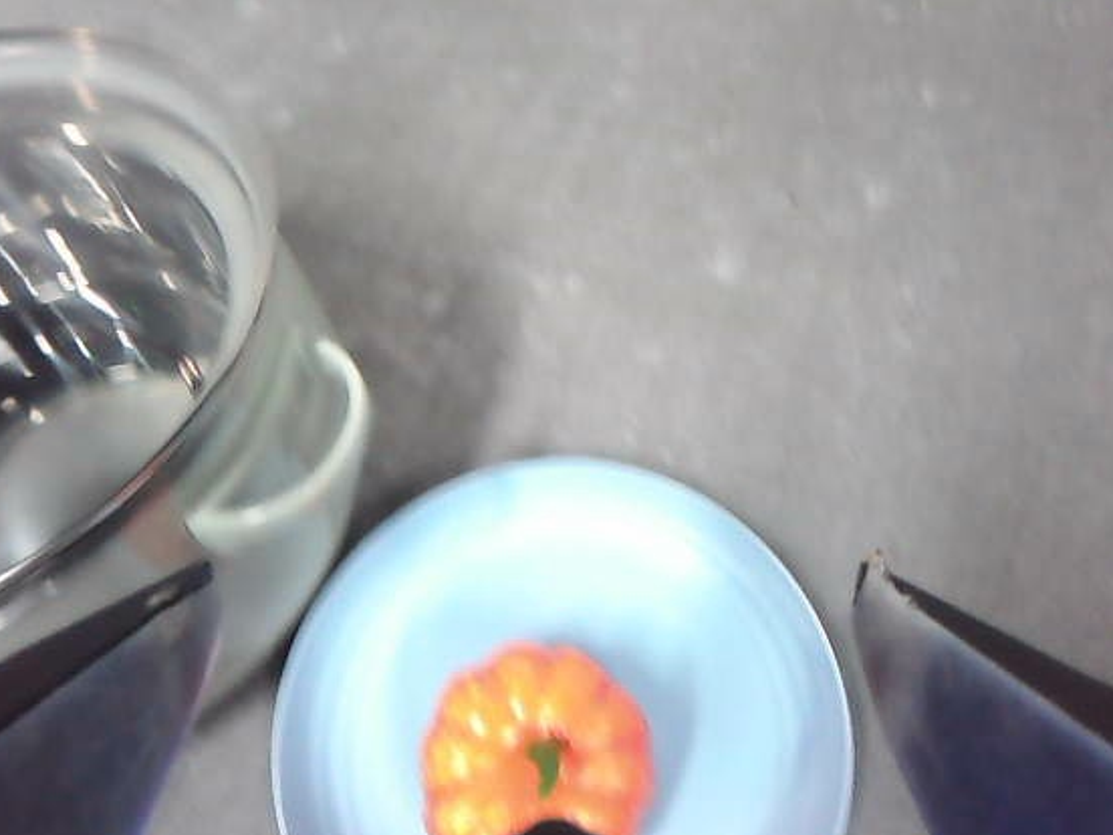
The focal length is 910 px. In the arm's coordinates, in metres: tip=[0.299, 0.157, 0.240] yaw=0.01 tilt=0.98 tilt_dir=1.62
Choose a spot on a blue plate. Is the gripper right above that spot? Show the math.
Blue plate: pixel (611, 559)
Where the gripper would land: (565, 820)
Offset right in the picture ≈ 0.019 m
Offset up in the picture ≈ 0.104 m
Picture right, in the arm's axes = (cos(yaw), sin(yaw)) = (cos(0.01), sin(0.01)) = (1.000, 0.010)
Picture up, in the arm's axes = (-sin(yaw), cos(yaw)) = (-0.010, 1.000)
Move = offset right · picture right + offset up · picture up = 0.019 · (1.000, 0.010) + 0.104 · (-0.010, 1.000) = (0.018, 0.104) m
Goal = tip + move = (0.299, 0.157) + (0.018, 0.104) = (0.317, 0.261) m
Length of the move = √(0.018² + 0.104²) = 0.106 m
Lined up (within 0.02 m)? 0.106 ≥ 0.02, so no
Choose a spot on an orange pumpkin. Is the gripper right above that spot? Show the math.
Orange pumpkin: pixel (535, 737)
Where the gripper would land: (565, 820)
Offset right in the picture ≈ -0.009 m
Offset up in the picture ≈ 0.022 m
Picture right, in the arm's axes = (cos(yaw), sin(yaw)) = (cos(0.01), sin(0.01)) = (1.000, 0.010)
Picture up, in the arm's axes = (-sin(yaw), cos(yaw)) = (-0.010, 1.000)
Move = offset right · picture right + offset up · picture up = -0.009 · (1.000, 0.010) + 0.022 · (-0.010, 1.000) = (-0.009, 0.022) m
Goal = tip + move = (0.299, 0.157) + (-0.009, 0.022) = (0.290, 0.179) m
Length of the move = √((-0.009)² + 0.022²) = 0.024 m
Lined up (within 0.02 m)? 0.024 ≥ 0.02, so no
